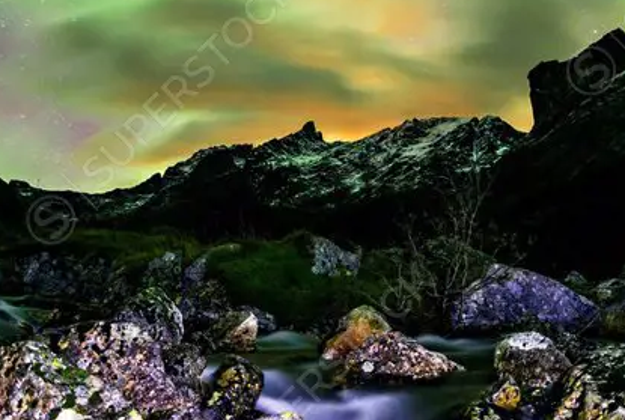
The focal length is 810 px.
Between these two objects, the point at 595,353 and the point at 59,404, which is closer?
the point at 59,404

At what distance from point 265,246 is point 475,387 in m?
18.9

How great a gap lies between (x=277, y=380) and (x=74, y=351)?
6.82 meters

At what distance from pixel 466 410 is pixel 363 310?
6950 millimetres

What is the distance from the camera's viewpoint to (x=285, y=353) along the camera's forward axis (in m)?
21.2

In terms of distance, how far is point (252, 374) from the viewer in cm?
1400

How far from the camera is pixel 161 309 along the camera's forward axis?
48.9 feet

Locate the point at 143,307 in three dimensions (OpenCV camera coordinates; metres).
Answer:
(-3.04, 1.75, 14.71)

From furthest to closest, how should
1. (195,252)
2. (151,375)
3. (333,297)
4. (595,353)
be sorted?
(195,252) > (333,297) > (595,353) > (151,375)

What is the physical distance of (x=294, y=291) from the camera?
96.0 feet

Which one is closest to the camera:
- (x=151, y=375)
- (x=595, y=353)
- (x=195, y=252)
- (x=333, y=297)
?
(x=151, y=375)

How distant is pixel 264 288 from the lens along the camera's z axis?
97.7ft

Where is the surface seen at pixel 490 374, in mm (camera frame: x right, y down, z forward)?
(3620, 3342, 17009)

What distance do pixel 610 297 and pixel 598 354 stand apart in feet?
42.6

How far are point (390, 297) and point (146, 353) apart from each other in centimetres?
1736

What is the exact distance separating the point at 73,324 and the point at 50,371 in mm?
2160

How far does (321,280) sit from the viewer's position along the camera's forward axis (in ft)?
100

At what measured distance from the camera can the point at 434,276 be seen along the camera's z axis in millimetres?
27414

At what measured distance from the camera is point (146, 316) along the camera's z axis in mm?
14364

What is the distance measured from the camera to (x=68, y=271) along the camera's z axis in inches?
1782

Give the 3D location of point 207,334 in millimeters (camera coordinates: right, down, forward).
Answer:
(-3064, 3594, 23769)

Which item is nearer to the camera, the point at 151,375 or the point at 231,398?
the point at 151,375

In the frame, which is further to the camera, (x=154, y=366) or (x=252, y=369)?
(x=252, y=369)
